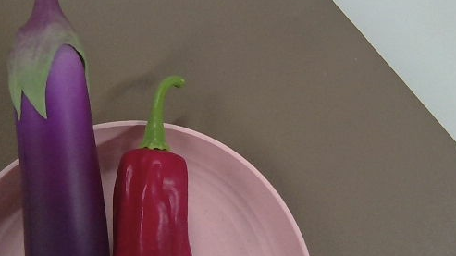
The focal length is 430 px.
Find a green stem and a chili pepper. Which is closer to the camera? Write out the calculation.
Green stem: at (154, 137), depth ≈ 23.2 cm
Chili pepper: at (153, 255), depth ≈ 20.5 cm
Compare the depths: 20.5 < 23.2
Answer: chili pepper
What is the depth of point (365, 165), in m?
0.28
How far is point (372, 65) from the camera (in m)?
0.31
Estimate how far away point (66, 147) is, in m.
0.20
